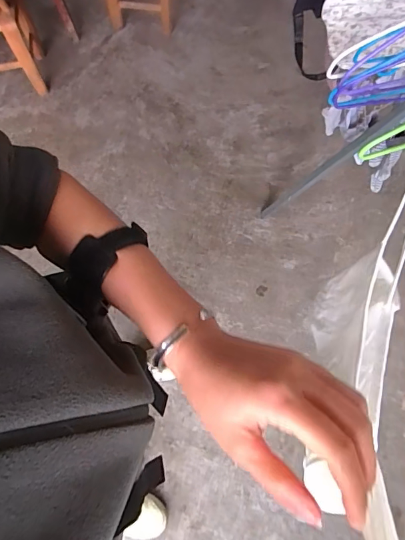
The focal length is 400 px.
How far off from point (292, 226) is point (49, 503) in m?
1.28

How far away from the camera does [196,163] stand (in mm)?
1463

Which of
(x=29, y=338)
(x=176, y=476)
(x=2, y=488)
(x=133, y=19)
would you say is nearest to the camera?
(x=2, y=488)

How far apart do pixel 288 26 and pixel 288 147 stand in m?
0.63

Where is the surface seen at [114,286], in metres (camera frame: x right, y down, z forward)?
(-0.068, 0.008, 0.321)

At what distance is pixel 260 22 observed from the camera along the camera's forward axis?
1.62m

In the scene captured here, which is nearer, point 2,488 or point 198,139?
point 2,488

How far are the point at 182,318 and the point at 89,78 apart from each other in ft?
5.12

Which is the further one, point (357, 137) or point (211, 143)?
point (211, 143)

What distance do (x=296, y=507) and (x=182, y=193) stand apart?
1.25m

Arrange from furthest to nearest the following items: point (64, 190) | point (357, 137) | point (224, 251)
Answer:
point (224, 251) > point (357, 137) > point (64, 190)

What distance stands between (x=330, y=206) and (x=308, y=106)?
442mm

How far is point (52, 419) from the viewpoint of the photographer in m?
0.24

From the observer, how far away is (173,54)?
5.159ft

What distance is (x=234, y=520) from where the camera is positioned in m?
1.18

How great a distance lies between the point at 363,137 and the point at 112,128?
918 millimetres

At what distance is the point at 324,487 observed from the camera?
15.95 inches

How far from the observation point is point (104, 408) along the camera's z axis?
26.1 centimetres

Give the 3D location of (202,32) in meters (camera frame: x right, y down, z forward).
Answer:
(0.002, -1.095, 1.628)

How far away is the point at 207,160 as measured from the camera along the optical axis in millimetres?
1469

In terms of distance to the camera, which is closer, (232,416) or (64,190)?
(232,416)

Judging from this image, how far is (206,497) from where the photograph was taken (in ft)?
3.94

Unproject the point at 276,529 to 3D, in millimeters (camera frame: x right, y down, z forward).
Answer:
(186, 619, 1172)
